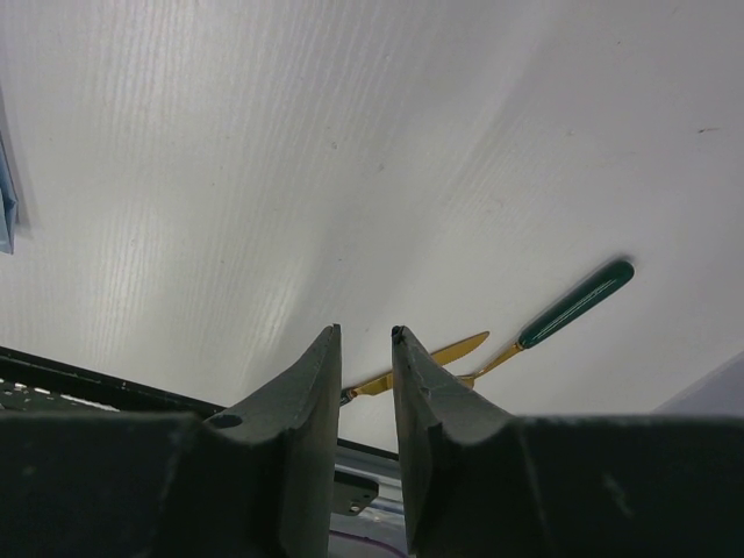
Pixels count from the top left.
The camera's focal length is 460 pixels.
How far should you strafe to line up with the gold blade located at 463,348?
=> 64 mm right
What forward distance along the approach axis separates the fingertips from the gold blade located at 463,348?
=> 78 mm
